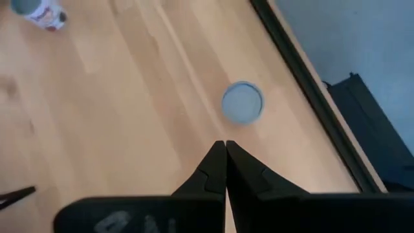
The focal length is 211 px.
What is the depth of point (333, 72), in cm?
115.5
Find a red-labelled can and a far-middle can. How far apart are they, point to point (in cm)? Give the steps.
Red-labelled can: at (39, 12), depth ≈ 37.0 cm
Far-middle can: at (242, 102), depth ≈ 31.1 cm
Offset in the image plane ≈ 38.8 cm
Depth offset = 37.0 - 31.1 = 5.9 cm
Distance = √(offset in the image plane² + depth offset²) = √(38.8² + 5.9²) = 39.2 cm
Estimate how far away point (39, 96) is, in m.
0.41
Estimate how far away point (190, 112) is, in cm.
37.3
